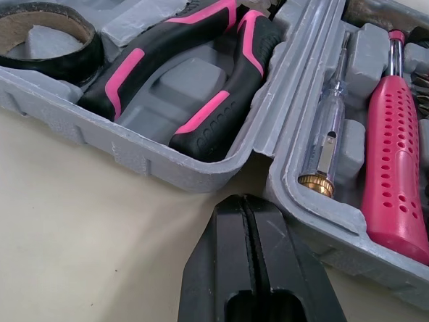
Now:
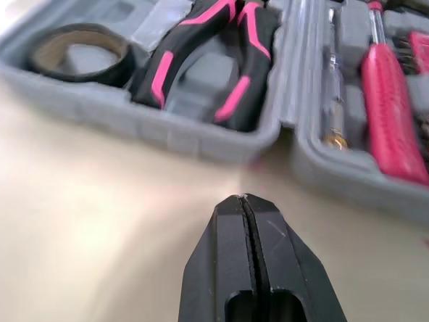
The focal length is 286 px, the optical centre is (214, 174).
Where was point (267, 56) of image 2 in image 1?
[260, 71]
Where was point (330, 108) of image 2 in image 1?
[321, 143]
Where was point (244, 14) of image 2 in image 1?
[243, 22]
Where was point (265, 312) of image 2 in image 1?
on the gripper
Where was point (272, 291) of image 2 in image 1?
on the gripper
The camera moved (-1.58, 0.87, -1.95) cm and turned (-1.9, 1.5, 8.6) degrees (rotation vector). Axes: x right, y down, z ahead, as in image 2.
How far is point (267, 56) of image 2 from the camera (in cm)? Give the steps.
Match in image 1: (260, 71)
Lens distortion: small
With the camera's turn undone = (260, 71) rotated by (1.9, -1.5, -8.6) degrees = (236, 55)
Parallax in x = 236 − 267 = -31 px
Pixels from centre = 236 − 214 = 22 px
Depth = (focal length × move right − pixels from centre × move ahead) ÷ parallax = (286 × (-1.58) − 22 × (-1.95)) ÷ (-31) = (-451.88 − (-42.9)) ÷ (-31) = -408.98 ÷ (-31) = 13.2 cm
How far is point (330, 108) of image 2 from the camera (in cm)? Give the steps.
Match in image 1: (321, 143)
Lens distortion: small
With the camera's turn undone = (321, 143) rotated by (1.9, -1.5, -8.6) degrees = (307, 119)
Parallax in x = 307 − 330 = -23 px
Pixels from centre = 307 − 214 = 93 px
Depth = (focal length × move right − pixels from centre × move ahead) ÷ parallax = (286 × (-1.58) − 93 × (-1.95)) ÷ (-23) = (-451.88 − (-181.35)) ÷ (-23) = -270.53 ÷ (-23) = 11.8 cm
